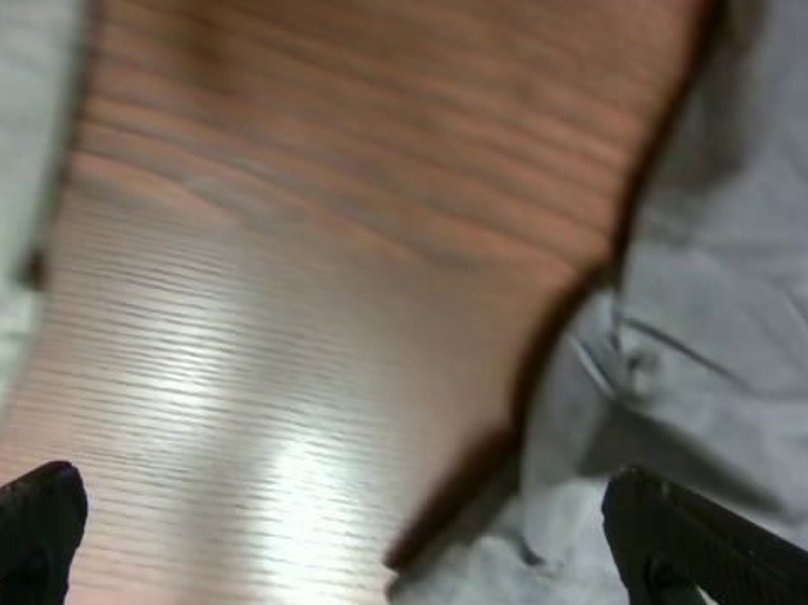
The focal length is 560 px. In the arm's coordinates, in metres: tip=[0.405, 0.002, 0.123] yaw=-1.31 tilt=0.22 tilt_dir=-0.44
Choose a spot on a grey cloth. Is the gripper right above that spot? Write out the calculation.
Grey cloth: pixel (718, 376)
Where the gripper would land: (299, 286)
Gap right in the image ≈ 0.175 m
Gap up in the image ≈ -0.038 m
Image right, in the arm's axes = (cos(yaw), sin(yaw)) = (cos(-1.31), sin(-1.31)) = (0.258, -0.966)
Image up, in the arm's axes = (-sin(yaw), cos(yaw)) = (0.966, 0.258)
Move = gap right × image right + gap up × image up = 0.175 × (0.258, -0.966) + (-0.038) × (0.966, 0.258) = (0.008, -0.179) m
Target = tip + move = (0.405, 0.002) + (0.008, -0.179) = (0.413, -0.177) m
Length of the move = √(0.008² + (-0.179)²) = 0.179 m
Lined up (within 0.02 m)? 0.179 ≥ 0.02, so no
